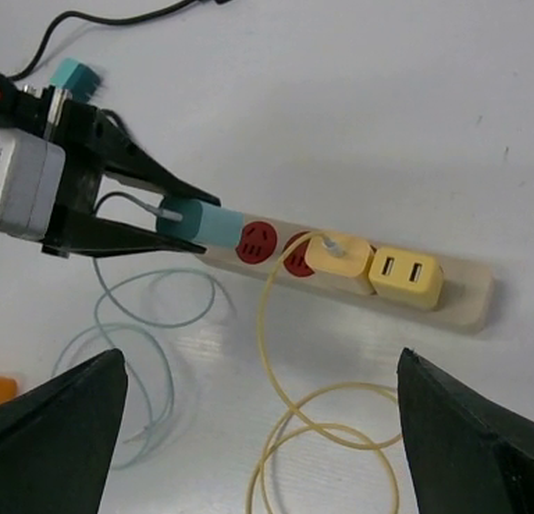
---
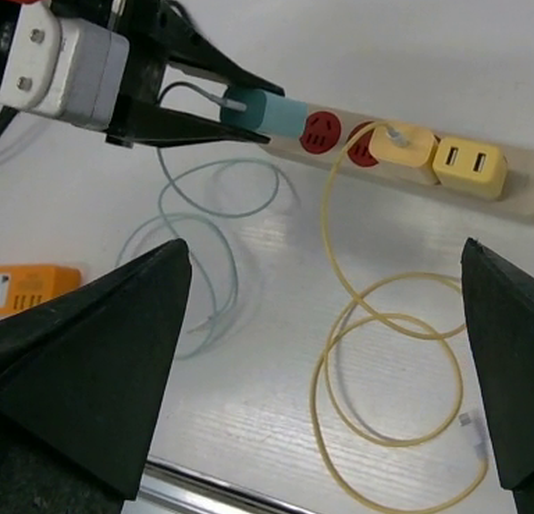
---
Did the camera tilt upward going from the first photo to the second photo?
no
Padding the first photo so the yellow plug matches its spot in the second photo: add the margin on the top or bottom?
bottom
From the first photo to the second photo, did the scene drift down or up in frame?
up
